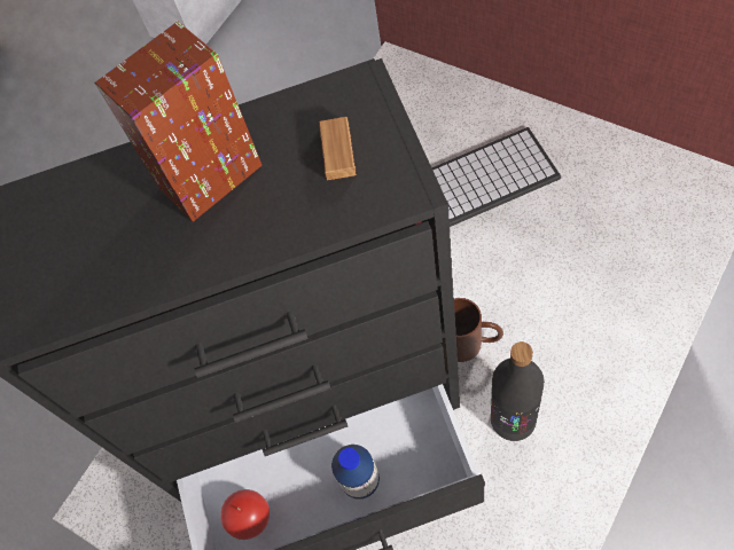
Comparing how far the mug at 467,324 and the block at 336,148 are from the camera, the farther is the mug.
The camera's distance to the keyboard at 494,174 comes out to 1.6 m.
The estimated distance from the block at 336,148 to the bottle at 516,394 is 0.5 m.
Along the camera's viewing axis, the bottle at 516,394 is 1.2 m out.
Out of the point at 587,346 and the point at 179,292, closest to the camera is the point at 179,292.
